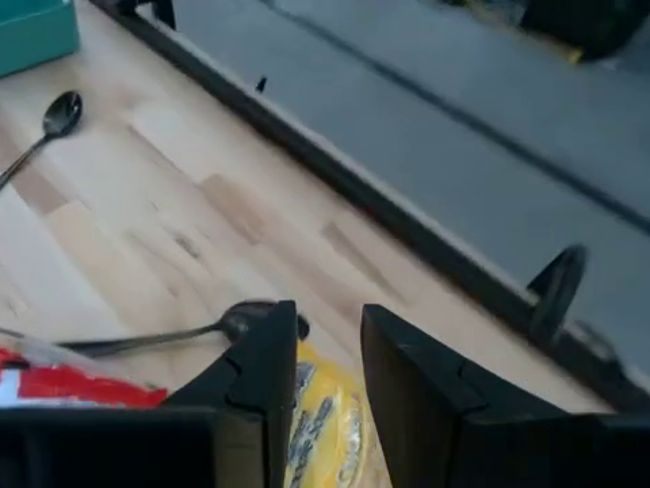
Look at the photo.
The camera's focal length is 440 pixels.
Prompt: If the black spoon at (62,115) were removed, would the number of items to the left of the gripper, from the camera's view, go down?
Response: yes

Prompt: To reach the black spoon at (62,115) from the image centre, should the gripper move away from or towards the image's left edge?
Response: towards

